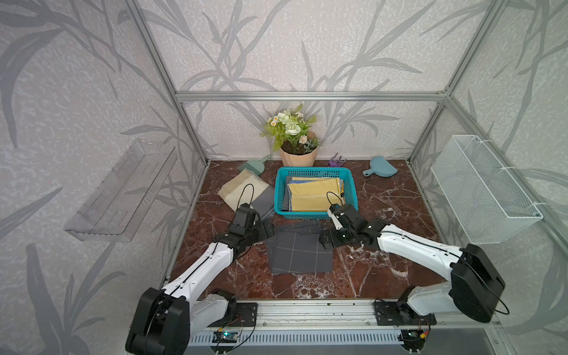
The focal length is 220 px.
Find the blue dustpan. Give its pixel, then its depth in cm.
(379, 166), 120.2 cm
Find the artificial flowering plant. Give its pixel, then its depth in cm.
(288, 130), 91.3 cm
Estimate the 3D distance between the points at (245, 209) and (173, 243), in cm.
51.3
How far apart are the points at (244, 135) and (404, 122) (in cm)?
82.5
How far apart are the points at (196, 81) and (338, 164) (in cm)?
79.9
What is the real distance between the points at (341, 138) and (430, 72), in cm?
47.5
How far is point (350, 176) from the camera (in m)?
1.030
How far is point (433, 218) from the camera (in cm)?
104.8
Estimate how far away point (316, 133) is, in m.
1.142
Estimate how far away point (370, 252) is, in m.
0.896
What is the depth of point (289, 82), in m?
0.941
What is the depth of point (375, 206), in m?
1.042
